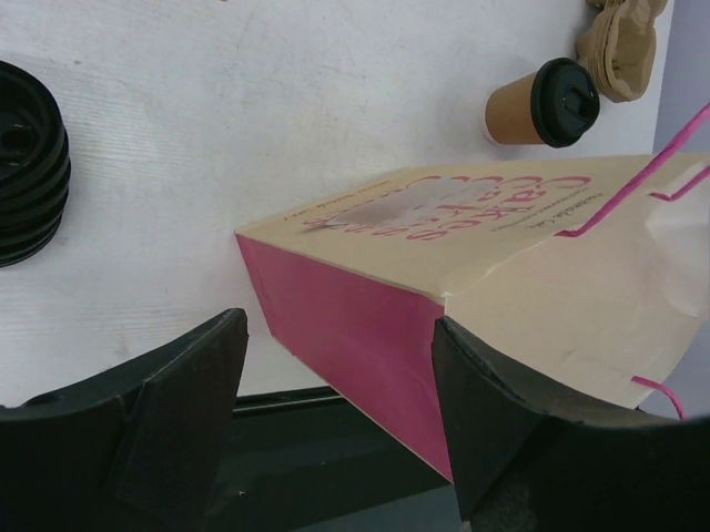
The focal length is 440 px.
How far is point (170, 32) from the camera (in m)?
0.342
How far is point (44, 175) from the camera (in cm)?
23.2
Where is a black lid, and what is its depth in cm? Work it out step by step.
Pixel: (563, 96)
Edge pixels: (565, 58), (565, 146)
Size in the image = 146 - 58 = 88 px
Actual size ≈ 8.8 cm
Depth = focal length × actual size / size in the image = 440 × 8.8 / 88 = 44.0 cm
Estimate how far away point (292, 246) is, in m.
0.271
